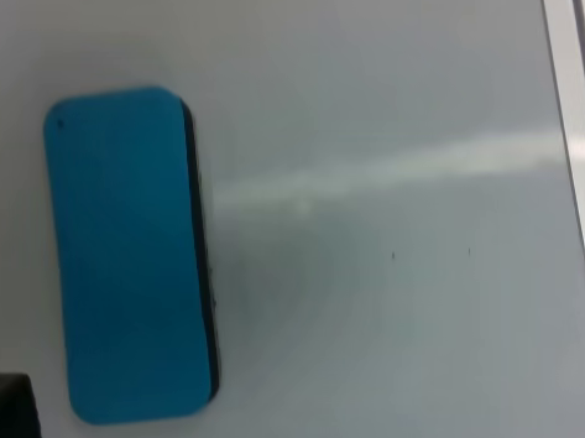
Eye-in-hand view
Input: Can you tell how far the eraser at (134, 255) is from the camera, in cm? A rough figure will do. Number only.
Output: 26
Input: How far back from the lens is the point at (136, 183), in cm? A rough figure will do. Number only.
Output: 26
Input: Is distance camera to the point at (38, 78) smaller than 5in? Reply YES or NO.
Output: NO
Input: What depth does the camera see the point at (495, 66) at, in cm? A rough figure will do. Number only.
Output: 25
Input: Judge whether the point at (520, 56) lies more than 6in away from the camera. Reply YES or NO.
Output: YES
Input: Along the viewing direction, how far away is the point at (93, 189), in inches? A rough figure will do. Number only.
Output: 10
